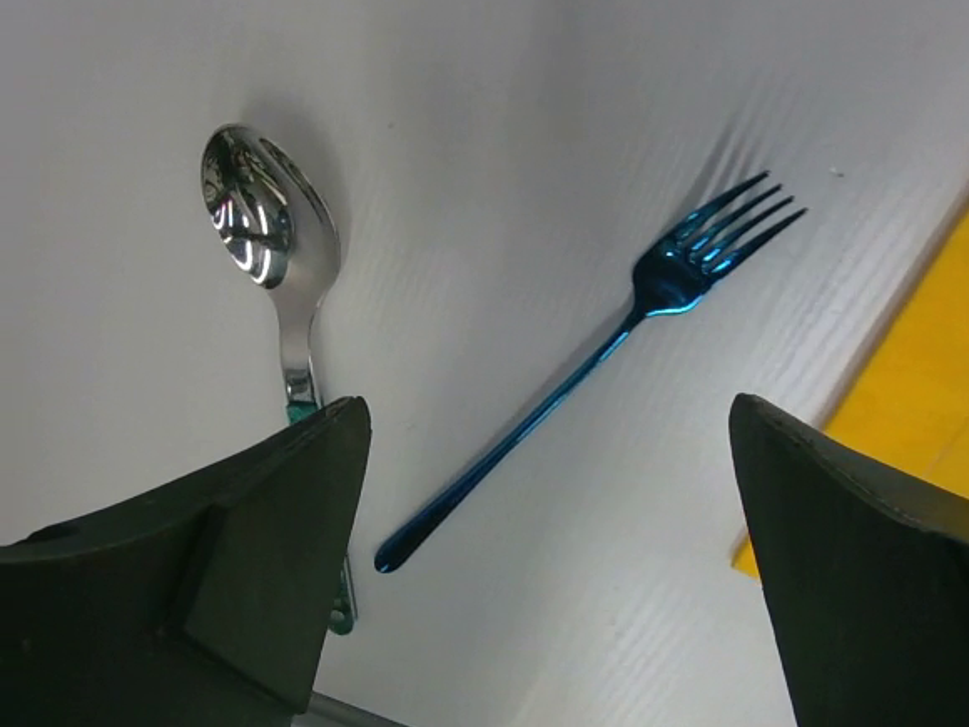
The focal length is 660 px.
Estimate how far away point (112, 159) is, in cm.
21.7
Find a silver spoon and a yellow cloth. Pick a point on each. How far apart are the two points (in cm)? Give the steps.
Silver spoon: pixel (273, 221), depth: about 19.8 cm
Yellow cloth: pixel (959, 400), depth: about 21.5 cm
Difference in the image plane: about 22.8 cm
Depth difference = 21.5 - 19.8 = 1.7 cm
Total distance = sqrt(difference in the image plane^2 + depth difference^2) = sqrt(22.8^2 + 1.7^2) = 22.9 cm
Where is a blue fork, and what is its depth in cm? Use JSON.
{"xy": [695, 253], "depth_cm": 20.8}
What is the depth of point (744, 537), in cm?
24.6
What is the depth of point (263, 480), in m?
0.10
